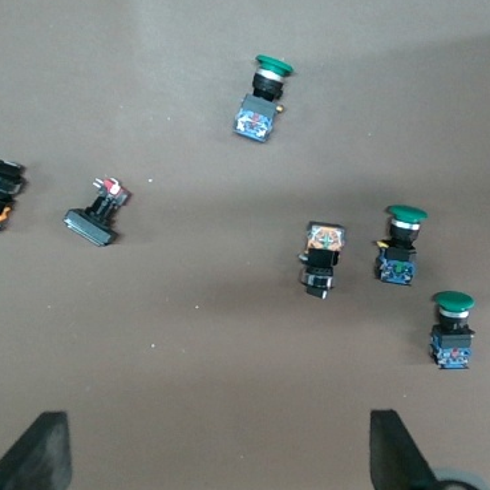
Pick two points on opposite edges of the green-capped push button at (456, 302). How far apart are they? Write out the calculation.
True size: about 3.8 cm
Endpoints: (436, 302), (474, 302)
Size in the image = 474 - 436 = 38 px
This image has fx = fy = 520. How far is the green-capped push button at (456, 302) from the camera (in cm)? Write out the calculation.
Distance from the camera = focal length * true size / size in the image = 520 * 3.8 / 38 = 52.0 cm
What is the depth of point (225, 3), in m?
0.50
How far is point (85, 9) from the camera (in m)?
0.50
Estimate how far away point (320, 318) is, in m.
0.56
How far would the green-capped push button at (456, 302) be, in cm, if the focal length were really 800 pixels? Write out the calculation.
Distance from the camera = focal length * true size / size in the image = 800 * 3.8 / 38 = 80.0 cm
